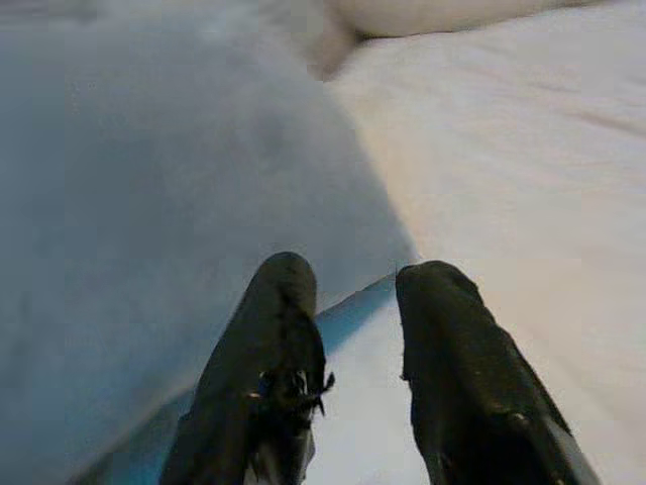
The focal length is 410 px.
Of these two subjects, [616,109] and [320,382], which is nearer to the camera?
[320,382]

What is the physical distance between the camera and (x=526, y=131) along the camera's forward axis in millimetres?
499

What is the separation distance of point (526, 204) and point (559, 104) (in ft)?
0.776

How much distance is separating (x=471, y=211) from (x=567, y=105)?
264 mm

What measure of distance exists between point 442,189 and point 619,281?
0.594 feet

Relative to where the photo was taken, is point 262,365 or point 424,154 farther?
point 424,154

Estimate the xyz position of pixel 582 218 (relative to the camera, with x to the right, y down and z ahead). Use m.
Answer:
(0.227, -0.019, 0.361)

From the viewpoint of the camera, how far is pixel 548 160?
1.451 feet

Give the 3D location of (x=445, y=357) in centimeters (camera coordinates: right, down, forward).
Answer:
(1.9, 1.9, 6.6)

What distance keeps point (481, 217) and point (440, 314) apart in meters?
0.340

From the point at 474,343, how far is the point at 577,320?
0.870 feet

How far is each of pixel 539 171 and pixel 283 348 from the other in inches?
17.32

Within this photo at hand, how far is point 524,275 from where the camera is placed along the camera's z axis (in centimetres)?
32.1

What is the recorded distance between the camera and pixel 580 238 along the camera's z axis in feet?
1.122

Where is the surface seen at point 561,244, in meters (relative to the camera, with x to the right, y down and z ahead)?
(0.197, 0.003, 0.341)

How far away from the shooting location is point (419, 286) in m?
0.083

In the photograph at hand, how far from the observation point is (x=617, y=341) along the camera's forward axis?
0.265 meters

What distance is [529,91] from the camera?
584 mm

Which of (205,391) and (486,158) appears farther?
(486,158)

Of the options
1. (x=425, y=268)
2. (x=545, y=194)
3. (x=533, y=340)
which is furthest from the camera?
(x=545, y=194)

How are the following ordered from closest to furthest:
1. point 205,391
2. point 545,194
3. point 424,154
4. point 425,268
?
point 205,391
point 425,268
point 545,194
point 424,154

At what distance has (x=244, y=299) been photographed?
3.15 inches

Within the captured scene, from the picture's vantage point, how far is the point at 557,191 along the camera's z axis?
15.62 inches
